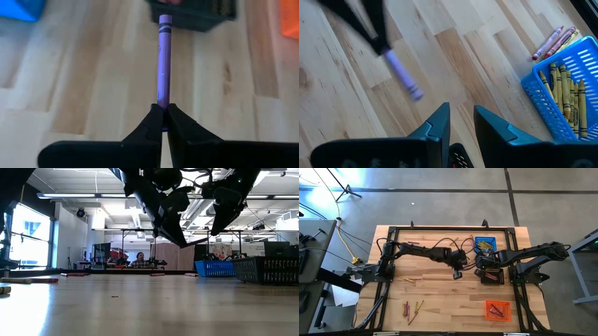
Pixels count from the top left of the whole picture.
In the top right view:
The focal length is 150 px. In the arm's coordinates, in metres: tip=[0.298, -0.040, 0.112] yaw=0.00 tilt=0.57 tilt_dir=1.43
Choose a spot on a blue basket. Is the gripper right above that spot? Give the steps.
Blue basket: at (567, 93)
Spot straight below the gripper: (450, 113)
Offset right in the picture ≈ 0.189 m
Offset up in the picture ≈ 0.031 m
Picture right, in the arm's axes = (cos(yaw), sin(yaw)) = (cos(0.00), sin(0.00)) = (1.000, 0.000)
Picture up, in the arm's axes = (-sin(yaw), cos(yaw)) = (0.000, 1.000)
Move = offset right × picture right + offset up × picture up = 0.189 × (1.000, 0.000) + 0.031 × (0.000, 1.000) = (0.189, 0.031) m
Goal = tip + move = (0.298, -0.040) + (0.189, 0.031) = (0.487, -0.009) m
Distance to move = √(0.189² + 0.031²) = 0.192 m
Lined up (within 0.02 m)? 0.192 ≥ 0.02, so no
